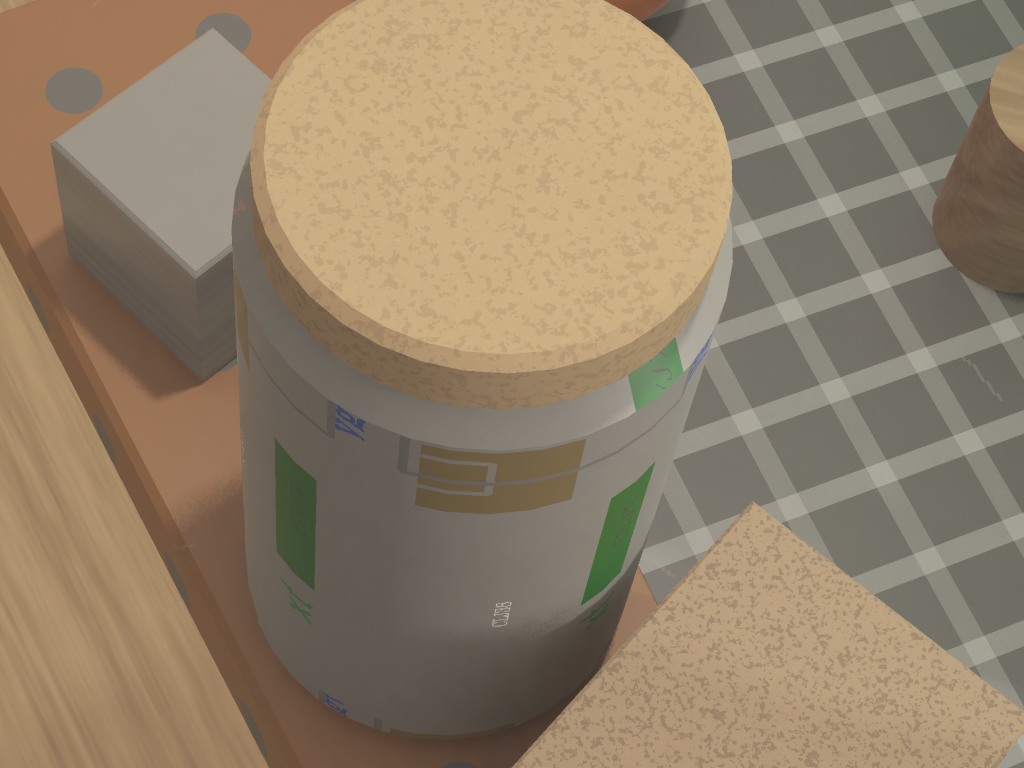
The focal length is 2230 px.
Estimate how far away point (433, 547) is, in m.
0.364
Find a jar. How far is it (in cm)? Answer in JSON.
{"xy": [468, 346], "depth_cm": 31.8}
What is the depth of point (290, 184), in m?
0.328
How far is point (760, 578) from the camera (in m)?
0.410
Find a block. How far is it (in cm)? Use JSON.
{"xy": [166, 195], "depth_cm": 45.3}
